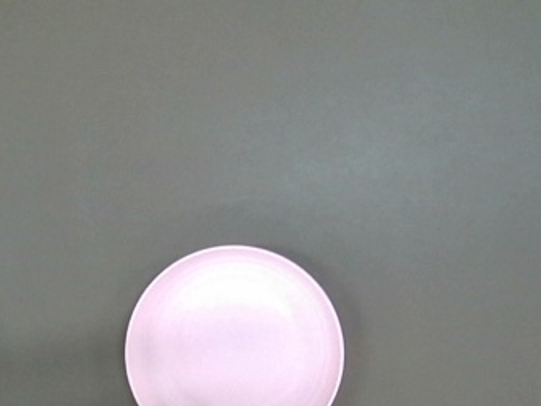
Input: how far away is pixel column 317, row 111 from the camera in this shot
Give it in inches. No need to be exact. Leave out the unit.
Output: 23
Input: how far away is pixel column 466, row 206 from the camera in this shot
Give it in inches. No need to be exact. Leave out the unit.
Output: 23
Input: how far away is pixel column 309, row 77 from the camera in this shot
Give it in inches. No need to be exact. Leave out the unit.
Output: 23
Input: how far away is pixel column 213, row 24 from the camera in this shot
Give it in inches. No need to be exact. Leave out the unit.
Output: 23
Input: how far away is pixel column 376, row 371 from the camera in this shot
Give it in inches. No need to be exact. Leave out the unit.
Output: 22
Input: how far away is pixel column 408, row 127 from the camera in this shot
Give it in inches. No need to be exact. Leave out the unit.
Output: 23
